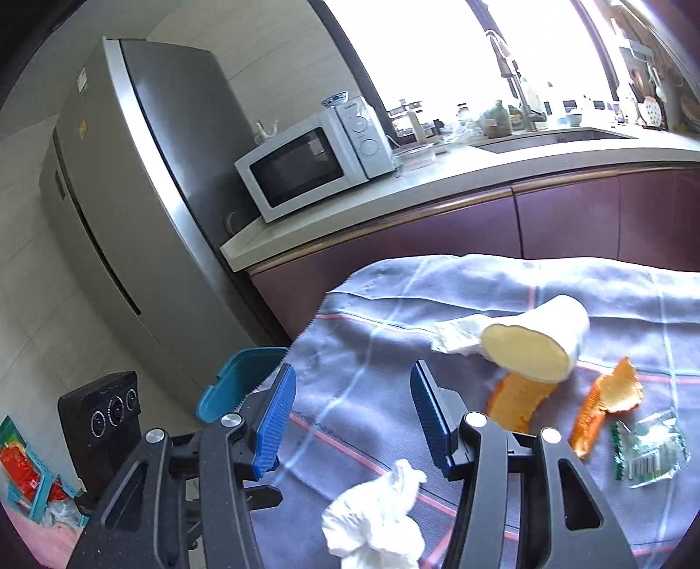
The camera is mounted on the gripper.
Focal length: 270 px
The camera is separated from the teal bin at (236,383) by 21 inches.
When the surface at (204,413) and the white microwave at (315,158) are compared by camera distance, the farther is the white microwave at (315,158).
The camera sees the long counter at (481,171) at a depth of 18 inches.
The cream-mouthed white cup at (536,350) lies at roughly 6 inches from the camera.
